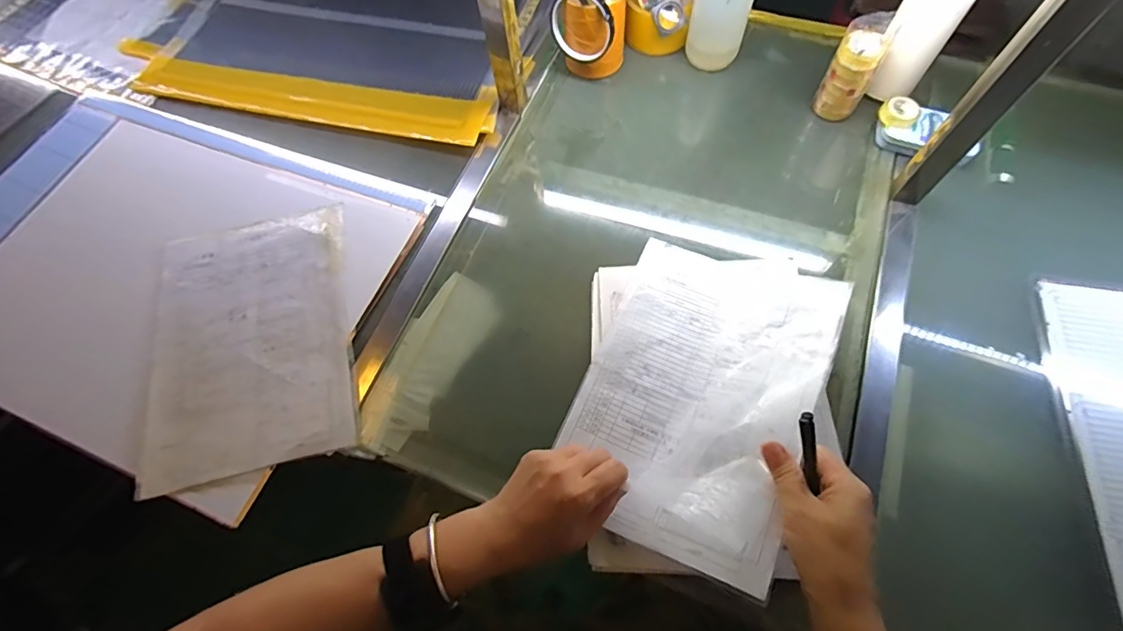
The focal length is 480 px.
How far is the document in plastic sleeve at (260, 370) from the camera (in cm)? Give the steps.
Opposite edges: (339, 206), (137, 499)
Real size ~ 39.4 cm
Size in the image = sqrt((339 - 137)**2 + (499 - 206)**2) = 356 px
Distance from the camera = focal length * real size / size in the image = 480 * 39.4 / 356 = 53.1 cm
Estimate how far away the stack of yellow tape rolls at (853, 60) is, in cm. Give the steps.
Opposite edges: (881, 11), (825, 120)
Real size ~ 15.2 cm
Size in the image = sqrt((881 - 825)**2 + (120 - 11)**2) = 123 px
Distance from the camera = focal length * real size / size in the image = 480 * 15.2 / 123 = 59.3 cm
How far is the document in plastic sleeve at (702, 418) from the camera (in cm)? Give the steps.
Opposite edges: (751, 259), (677, 571)
Real size ~ 30.9 cm
Size in the image = sqrt((751 - 677)**2 + (571 - 259)**2) = 321 px
Distance from the camera = focal length * real size / size in the image = 480 * 30.9 / 321 = 46.2 cm
